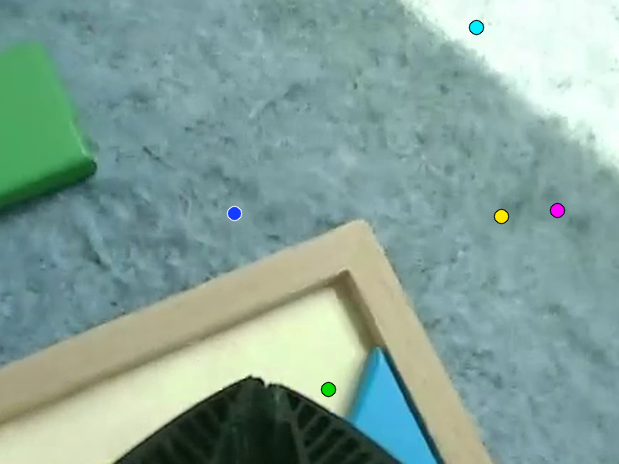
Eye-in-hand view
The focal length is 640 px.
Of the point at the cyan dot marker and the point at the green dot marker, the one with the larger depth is the point at the cyan dot marker.
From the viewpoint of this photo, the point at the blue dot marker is 15 centimetres away.
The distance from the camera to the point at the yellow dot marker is 16 centimetres.
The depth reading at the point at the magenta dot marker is 16 centimetres.
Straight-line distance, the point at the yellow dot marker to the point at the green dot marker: 6 centimetres.
